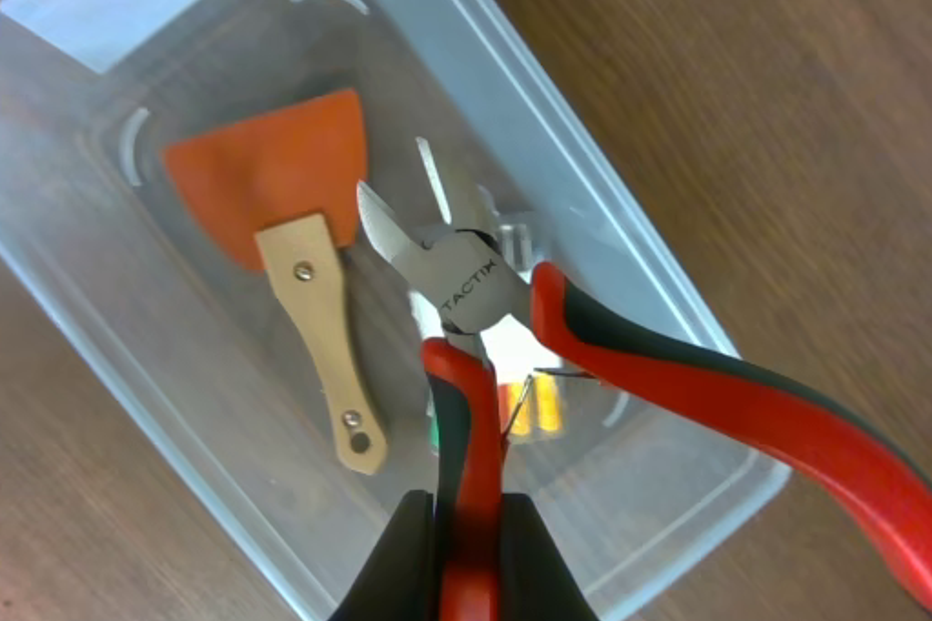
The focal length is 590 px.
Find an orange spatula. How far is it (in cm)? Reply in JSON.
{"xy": [268, 175], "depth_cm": 28.4}
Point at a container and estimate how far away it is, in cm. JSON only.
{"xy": [57, 71], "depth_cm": 29.2}
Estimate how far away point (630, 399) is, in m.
0.32
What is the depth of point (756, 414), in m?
0.08
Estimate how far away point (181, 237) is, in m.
0.30
